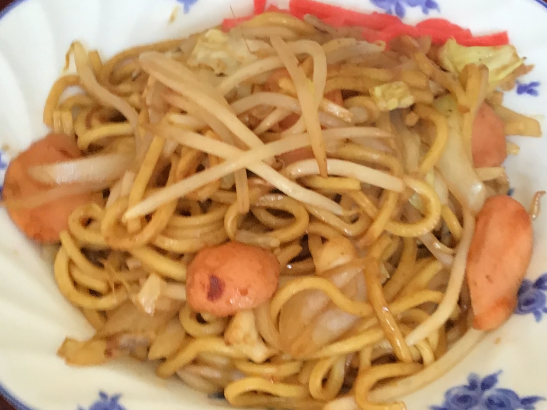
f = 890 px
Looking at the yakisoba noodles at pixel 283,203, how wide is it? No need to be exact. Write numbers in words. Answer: One hundred sixty-five millimetres
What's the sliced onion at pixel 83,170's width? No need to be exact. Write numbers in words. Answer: Nine millimetres
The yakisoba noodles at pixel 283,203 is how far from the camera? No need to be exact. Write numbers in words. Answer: Two hundred eighty-one millimetres
